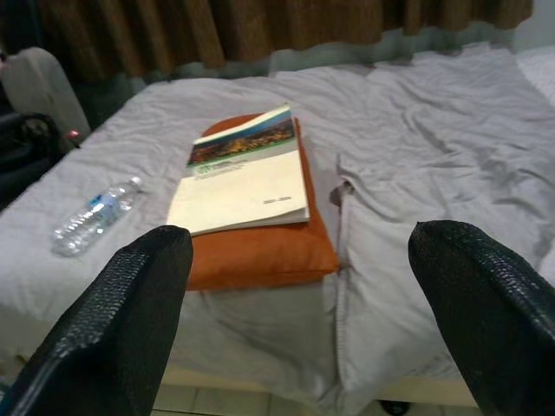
Distance of the point at <485, 73> from the lens?
94.8 cm.
Which object lies further away from the lens, the point at <471, 62> or the point at <370, 297>?
The point at <471, 62>.
How far is it from the point at <497, 59> over to the point at <471, 62>?
6.6 cm.
how far is it the point at <506, 164> to the point at <370, 297>
30.7 cm.
Do you think the point at <506, 164> or the point at <497, 59> is closer to the camera?
The point at <506, 164>.
